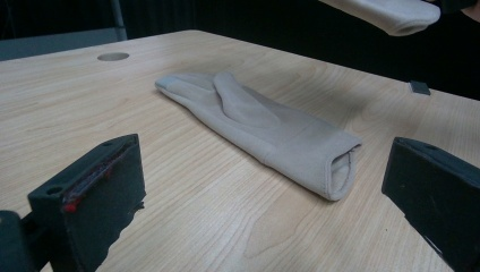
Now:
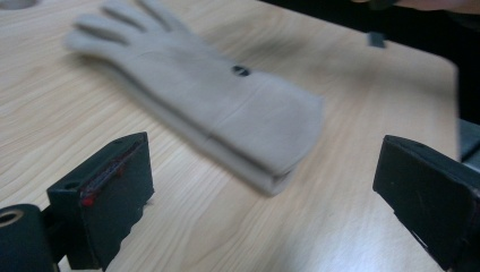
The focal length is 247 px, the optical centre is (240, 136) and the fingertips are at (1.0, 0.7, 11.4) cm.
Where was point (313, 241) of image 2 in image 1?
[368, 251]
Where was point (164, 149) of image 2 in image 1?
[228, 161]
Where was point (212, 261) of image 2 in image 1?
[270, 256]
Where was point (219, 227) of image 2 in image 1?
[276, 228]
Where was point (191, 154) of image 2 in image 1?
[253, 166]
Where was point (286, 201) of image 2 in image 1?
[340, 213]
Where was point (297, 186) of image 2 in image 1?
[349, 202]
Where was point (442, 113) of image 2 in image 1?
out of view
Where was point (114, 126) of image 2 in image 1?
[185, 142]
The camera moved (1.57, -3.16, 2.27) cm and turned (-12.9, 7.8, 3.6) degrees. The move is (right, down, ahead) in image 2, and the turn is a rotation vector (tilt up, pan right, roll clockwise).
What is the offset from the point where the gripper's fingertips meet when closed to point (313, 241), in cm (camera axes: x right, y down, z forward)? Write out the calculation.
Match in image 1: (368, 251)
Lens distortion: small
With the camera's turn undone = (368, 251) rotated by (12.9, -7.8, -3.6) degrees = (325, 178)
Shift in y = 178 − 241 = -63 px
Pixels from centre = 178 − 136 = 42 px
Depth = (focal length × move down − pixels from centre × move ahead) / shift = (247 × (-3.16) − 42 × 2.27) / (-63) = (-780.52 − 95.34) / (-63) = -875.86 / (-63) = 13.9 cm
Right of the camera = (x − centre x) × depth / focal length = (313 − 240) × 13.9 / 247 = 4.1 cm
Down from the camera = (y − centre y) × depth / focal length = (241 − 136) × 13.9 / 247 = 5.9 cm
From the fingertips = (right, down, depth) − fingertips = (4.1, 5.9, 13.9) − (1.0, 0.7, 11.4) = (3.1, 5.2, 2.5) cm
Would closing now pinch that exact spot? no
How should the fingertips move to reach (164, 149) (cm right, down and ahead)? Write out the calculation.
Match in image 1: (228, 161)
Lens distortion: small
With the camera's turn undone = (228, 161) rotated by (12.9, -7.8, -3.6) degrees = (194, 107)
Shift in y = 107 − 149 = -42 px
Pixels from centre = 107 − 136 = -29 px
Depth = (focal length × move down − pixels from centre × move ahead) / shift = (247 × (-3.16) − (-29) × 2.27) / (-42) = (-780.52 − (-65.83)) / (-42) = -714.69 / (-42) = 17.0 cm
Right of the camera = (x − centre x) × depth / focal length = (164 − 240) × 17.0 / 247 = -5.2 cm
Down from the camera = (y − centre y) × depth / focal length = (149 − 136) × 17.0 / 247 = 0.9 cm
From the fingertips = (right, down, depth) − fingertips = (-5.2, 0.9, 17.0) − (1.0, 0.7, 11.4) = (-6.2, 0.2, 5.6) cm
Would closing now pinch that exact spot? no
